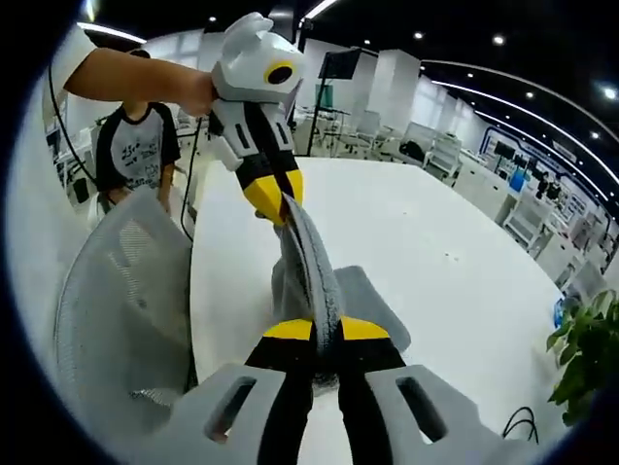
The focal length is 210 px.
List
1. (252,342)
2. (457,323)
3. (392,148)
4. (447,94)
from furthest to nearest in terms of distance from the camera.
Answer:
(447,94)
(392,148)
(457,323)
(252,342)

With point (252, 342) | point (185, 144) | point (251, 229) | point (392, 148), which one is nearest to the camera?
point (252, 342)

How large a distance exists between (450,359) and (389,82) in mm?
4727

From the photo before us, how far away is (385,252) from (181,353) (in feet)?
1.450

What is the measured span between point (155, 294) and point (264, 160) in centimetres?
24.2

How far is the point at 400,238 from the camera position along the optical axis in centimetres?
49.4

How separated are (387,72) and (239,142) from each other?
4811mm

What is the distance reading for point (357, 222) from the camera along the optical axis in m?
0.528

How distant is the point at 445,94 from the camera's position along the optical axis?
404.2cm

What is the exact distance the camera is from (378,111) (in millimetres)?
3724

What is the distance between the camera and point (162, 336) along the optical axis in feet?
0.656

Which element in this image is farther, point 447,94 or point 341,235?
point 447,94

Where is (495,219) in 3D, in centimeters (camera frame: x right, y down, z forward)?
(225.4, -14.1, 175.1)

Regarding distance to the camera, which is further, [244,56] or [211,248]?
[211,248]

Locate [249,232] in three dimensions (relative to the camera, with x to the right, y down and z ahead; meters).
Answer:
(-0.132, 0.001, 0.438)

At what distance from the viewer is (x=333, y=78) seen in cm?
158.1

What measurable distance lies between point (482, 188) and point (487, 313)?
2.445 metres

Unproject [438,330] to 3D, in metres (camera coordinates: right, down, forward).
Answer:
(0.229, 0.179, 0.288)

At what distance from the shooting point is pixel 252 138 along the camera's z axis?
172 millimetres

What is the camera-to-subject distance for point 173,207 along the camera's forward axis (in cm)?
76.0

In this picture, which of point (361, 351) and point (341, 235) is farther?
point (341, 235)

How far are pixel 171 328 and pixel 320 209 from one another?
44.6cm

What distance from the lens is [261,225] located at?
465 mm
